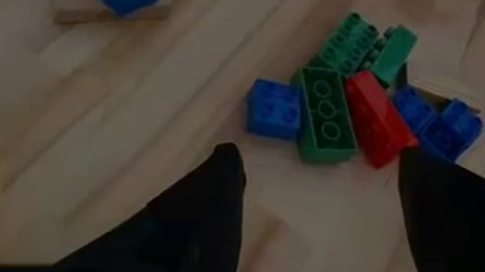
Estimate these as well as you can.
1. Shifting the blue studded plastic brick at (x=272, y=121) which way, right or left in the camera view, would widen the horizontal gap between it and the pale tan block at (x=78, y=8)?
right
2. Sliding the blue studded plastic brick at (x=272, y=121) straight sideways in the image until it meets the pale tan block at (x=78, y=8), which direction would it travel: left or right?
left
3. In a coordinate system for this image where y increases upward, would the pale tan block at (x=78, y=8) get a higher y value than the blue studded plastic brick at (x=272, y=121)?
yes
